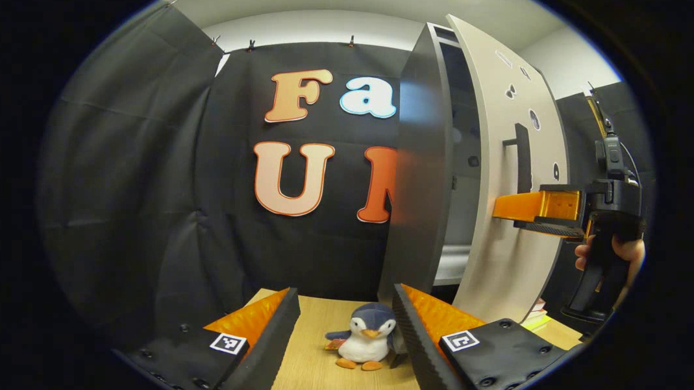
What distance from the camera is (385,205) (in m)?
0.729

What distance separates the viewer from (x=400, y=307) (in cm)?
11.9

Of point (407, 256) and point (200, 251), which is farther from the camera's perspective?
point (200, 251)

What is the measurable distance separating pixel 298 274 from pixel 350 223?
0.313 meters

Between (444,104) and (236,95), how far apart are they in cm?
88.5

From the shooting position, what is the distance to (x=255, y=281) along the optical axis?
2.463 ft

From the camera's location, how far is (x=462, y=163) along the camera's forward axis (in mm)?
591

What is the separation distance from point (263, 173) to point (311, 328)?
2.127 ft

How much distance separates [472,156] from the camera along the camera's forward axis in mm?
592

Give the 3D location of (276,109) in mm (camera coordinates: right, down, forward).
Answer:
(-291, -407, 764)

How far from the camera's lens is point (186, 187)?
651 mm

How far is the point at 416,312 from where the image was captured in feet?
0.323

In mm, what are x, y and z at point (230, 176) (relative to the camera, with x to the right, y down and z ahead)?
(-475, -85, 753)

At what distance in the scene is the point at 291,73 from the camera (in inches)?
30.65

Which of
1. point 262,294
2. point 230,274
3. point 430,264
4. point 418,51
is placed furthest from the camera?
point 230,274

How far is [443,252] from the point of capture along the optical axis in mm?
477

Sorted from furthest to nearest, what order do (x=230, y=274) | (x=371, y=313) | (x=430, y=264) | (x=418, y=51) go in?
1. (x=230, y=274)
2. (x=418, y=51)
3. (x=371, y=313)
4. (x=430, y=264)

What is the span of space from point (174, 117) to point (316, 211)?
74.4 centimetres

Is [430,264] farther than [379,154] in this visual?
No

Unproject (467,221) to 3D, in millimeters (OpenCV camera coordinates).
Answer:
(388, 96, 582)

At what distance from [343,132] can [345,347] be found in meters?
0.787

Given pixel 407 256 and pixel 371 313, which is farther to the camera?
pixel 407 256

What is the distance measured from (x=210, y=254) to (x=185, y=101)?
29.93 inches
